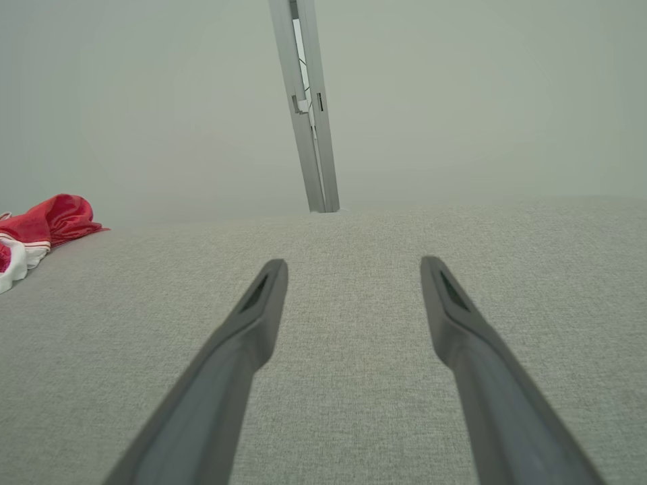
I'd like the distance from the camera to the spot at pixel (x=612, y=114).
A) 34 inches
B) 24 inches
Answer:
B
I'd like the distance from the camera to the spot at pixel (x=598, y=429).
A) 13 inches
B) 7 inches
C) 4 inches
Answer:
B
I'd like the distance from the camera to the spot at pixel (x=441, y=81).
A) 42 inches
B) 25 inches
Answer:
B
